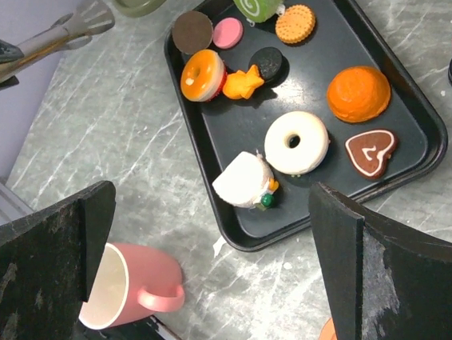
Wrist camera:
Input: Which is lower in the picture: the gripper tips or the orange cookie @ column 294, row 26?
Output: the gripper tips
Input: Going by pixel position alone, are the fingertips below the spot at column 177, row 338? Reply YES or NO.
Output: NO
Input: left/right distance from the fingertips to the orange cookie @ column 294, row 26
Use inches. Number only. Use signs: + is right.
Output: 3.5
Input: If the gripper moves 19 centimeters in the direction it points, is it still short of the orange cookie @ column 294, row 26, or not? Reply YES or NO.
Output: YES
